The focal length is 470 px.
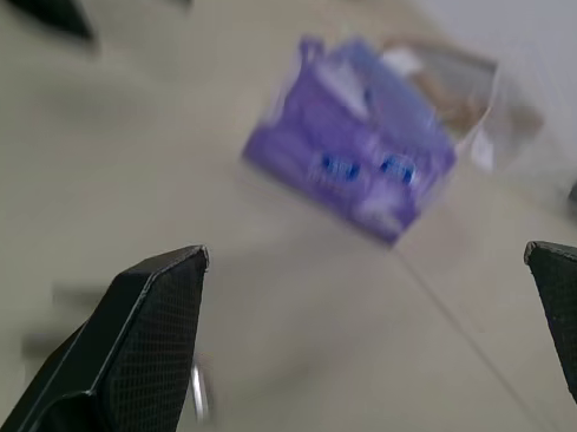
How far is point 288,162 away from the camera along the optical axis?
0.978 feet

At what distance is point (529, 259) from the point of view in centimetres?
9.9

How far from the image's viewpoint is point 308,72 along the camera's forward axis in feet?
0.983

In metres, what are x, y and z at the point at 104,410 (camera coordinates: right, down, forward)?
(-0.023, 0.024, 0.057)

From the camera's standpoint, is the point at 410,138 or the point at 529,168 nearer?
the point at 410,138

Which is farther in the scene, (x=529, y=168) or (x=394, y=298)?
(x=529, y=168)

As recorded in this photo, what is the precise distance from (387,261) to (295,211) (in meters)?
0.069

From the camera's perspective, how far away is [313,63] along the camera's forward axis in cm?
29.9

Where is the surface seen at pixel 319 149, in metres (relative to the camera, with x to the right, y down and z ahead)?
(0.020, -0.043, 0.304)

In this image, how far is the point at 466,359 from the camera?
271 mm

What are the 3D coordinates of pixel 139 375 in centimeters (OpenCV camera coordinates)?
(-2.1, 2.3, 6.5)

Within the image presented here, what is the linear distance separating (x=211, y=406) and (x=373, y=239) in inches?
6.28

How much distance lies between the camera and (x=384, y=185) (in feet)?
0.980

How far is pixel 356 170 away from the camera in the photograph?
0.987 ft

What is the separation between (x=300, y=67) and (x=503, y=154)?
27.8cm

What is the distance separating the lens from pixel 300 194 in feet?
1.006

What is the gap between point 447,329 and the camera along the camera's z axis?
0.283 metres

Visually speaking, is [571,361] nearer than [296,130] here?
Yes

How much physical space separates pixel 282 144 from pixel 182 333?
22.7cm

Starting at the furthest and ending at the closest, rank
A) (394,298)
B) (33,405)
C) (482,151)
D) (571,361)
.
(482,151), (394,298), (571,361), (33,405)

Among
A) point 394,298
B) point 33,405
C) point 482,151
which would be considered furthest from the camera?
point 482,151

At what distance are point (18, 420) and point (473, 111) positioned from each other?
0.512 meters

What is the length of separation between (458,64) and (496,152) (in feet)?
0.394
